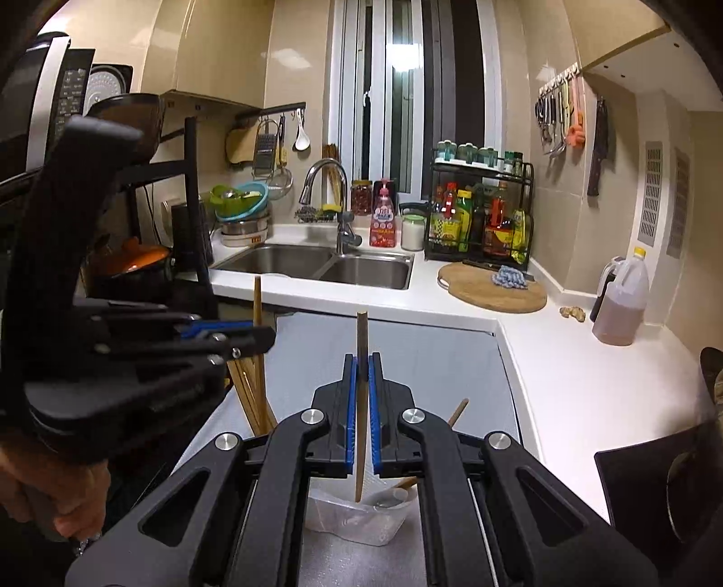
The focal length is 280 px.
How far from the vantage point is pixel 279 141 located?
1.090 m

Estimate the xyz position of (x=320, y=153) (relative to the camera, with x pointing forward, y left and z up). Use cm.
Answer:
(109.2, 17.8, 62.2)

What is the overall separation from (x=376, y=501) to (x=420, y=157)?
1.223 m

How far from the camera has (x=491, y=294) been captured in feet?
2.266

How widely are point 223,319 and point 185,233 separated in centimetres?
32.3

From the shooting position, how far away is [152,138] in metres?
0.447

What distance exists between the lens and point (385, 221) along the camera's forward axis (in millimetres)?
1077

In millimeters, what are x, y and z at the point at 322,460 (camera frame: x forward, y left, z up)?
(65, 10, -45)

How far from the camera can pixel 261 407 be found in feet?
0.676

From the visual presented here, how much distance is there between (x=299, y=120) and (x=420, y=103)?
0.546m

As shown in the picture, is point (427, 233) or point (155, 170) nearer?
point (155, 170)

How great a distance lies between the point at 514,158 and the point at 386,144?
1.845 feet

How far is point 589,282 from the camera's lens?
59.2 centimetres

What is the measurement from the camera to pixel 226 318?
2.663 feet

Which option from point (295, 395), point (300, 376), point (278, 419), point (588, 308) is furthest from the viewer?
point (588, 308)

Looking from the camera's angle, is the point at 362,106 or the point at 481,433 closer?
the point at 481,433

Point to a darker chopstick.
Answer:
(362, 343)

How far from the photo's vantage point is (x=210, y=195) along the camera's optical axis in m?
1.024
